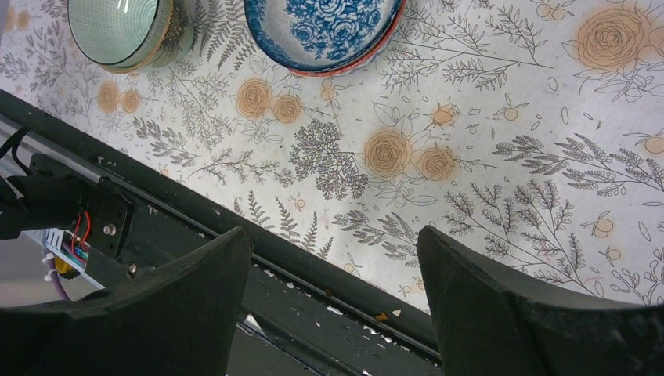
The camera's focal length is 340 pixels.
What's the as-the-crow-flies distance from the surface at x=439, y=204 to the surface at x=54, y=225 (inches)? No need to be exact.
about 17 inches
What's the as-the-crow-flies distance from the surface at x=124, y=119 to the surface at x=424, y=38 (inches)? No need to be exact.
about 14 inches
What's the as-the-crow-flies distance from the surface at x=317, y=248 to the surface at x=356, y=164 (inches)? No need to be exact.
about 3 inches
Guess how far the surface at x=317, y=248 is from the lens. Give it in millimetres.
about 307 millimetres
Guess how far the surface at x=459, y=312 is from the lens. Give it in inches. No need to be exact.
about 4 inches
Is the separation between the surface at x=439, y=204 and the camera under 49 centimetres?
yes
